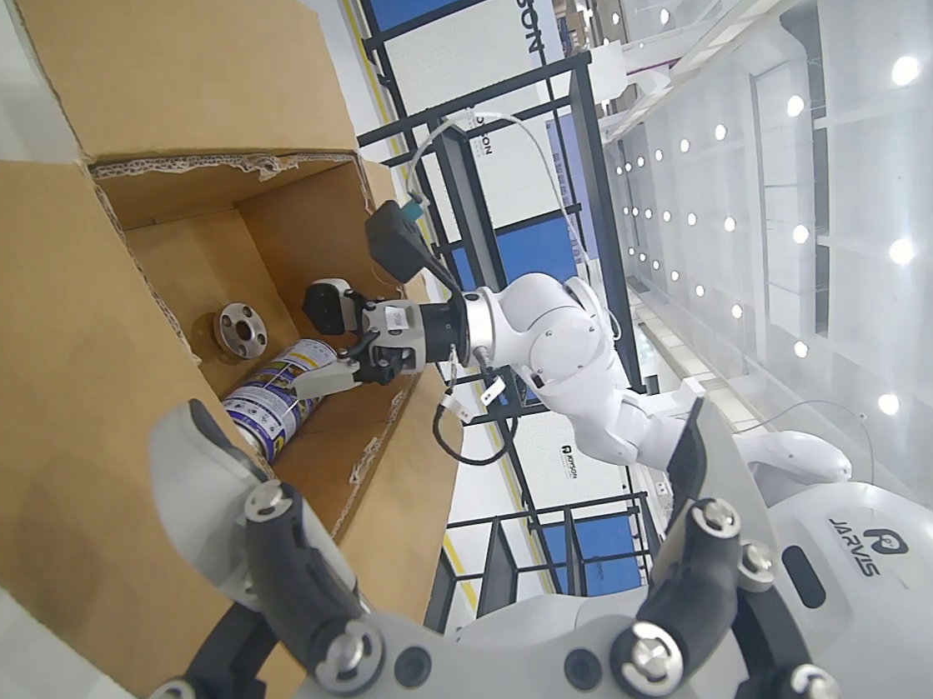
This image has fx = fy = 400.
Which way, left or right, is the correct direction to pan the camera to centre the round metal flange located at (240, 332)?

left

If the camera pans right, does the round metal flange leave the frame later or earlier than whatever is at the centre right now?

earlier

